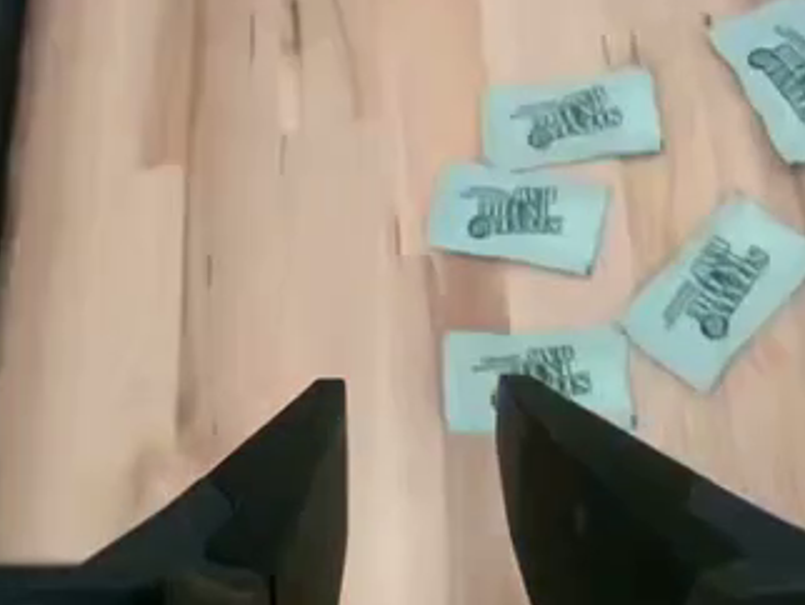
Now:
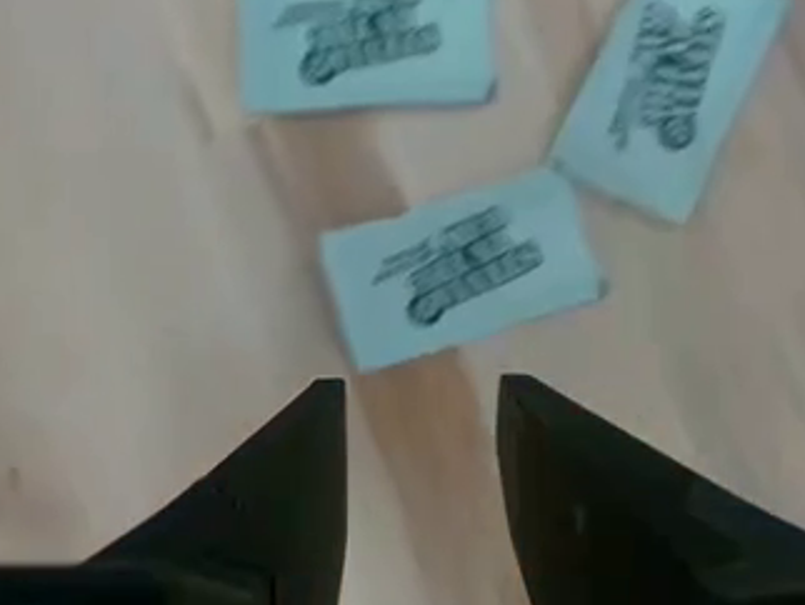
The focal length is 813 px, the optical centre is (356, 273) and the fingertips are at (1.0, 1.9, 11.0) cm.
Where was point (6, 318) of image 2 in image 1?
[242, 334]
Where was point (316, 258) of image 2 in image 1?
[439, 347]
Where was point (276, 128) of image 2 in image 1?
[441, 260]
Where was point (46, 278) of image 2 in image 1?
[272, 317]
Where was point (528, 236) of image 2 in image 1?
[586, 369]
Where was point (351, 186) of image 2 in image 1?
[477, 307]
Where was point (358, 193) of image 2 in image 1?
[481, 313]
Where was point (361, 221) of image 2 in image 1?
[476, 330]
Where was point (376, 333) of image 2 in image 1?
[465, 406]
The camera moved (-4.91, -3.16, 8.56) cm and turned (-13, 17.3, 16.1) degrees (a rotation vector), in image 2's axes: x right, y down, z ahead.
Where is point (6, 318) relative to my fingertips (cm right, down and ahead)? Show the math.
Match in image 1: (242, 334)
Lens distortion: small
Corrected for the turn = (242, 334) rotated by (13, -17.3, -16.1) degrees = (-29, 216)
Parallax in y = 216 - 318 = -102 px
Pixels from centre = 216 - 273 = -57 px
Depth = (focal length × move down - pixels from centre × move ahead) / parallax = (813 × (-3.16) - (-57) × 8.56) / (-102) = (-2569.08 - (-487.92)) / (-102) = -2081.16 / (-102) = 20.4 cm
Right of the camera = (x - centre x) × depth / focal length = (6 - 356) × 20.4 / 813 = -8.8 cm
Down from the camera = (y - centre y) × depth / focal length = (318 - 273) × 20.4 / 813 = 1.1 cm
From the fingertips = (right, down, depth) - fingertips = (-8.8, 1.1, 20.4) - (1.0, 1.9, 11.0) = (-9.8, -0.8, 9.4) cm
Between the fingers? no
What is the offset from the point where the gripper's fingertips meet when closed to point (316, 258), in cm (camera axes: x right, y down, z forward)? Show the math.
Match in image 1: (439, 347)
Lens distortion: small
Corrected for the turn = (439, 347) rotated by (13, -17.3, -16.1) degrees = (184, 171)
Parallax in x = 184 - 316 = -132 px
Pixels from centre = 184 - 356 = -172 px
Depth = (focal length × move right - pixels from centre × move ahead) / parallax = (813 × (-4.91) - (-172) × 8.56) / (-132) = (-3991.83 - (-1472.32)) / (-132) = -2519.51 / (-132) = 19.1 cm
Right of the camera = (x - centre x) × depth / focal length = (316 - 356) × 19.1 / 813 = -0.9 cm
Down from the camera = (y - centre y) × depth / focal length = (258 - 273) × 19.1 / 813 = -0.4 cm
From the fingertips = (right, down, depth) - fingertips = (-0.9, -0.4, 19.1) - (1.0, 1.9, 11.0) = (-1.9, -2.3, 8.1) cm
Between the fingers? no
